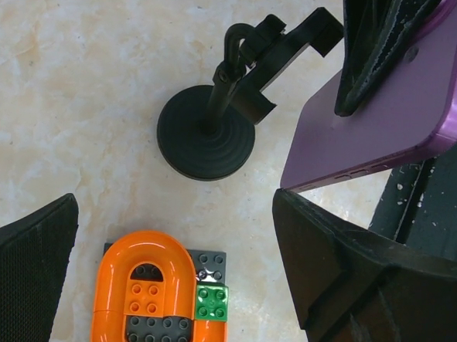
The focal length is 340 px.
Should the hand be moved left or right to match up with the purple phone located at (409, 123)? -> It's right for the purple phone located at (409, 123).
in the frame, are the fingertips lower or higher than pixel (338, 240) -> The fingertips are higher in the frame.
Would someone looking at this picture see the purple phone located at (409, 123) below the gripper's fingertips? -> No.
